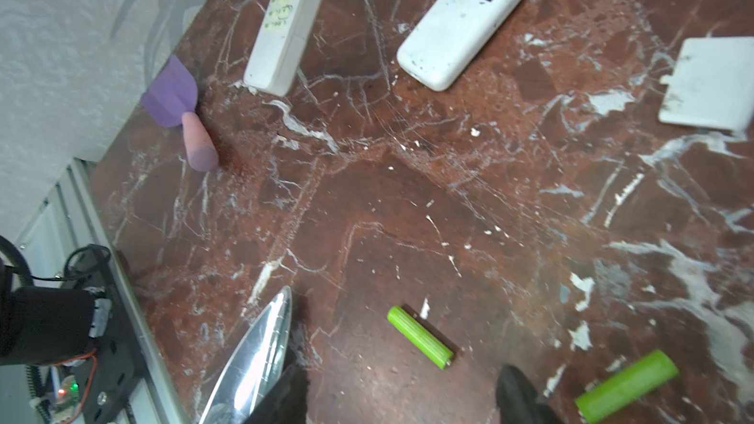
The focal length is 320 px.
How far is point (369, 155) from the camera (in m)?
0.25
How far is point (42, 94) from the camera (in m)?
0.47
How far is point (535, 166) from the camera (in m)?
0.20
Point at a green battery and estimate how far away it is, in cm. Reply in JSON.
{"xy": [654, 370], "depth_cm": 13.8}
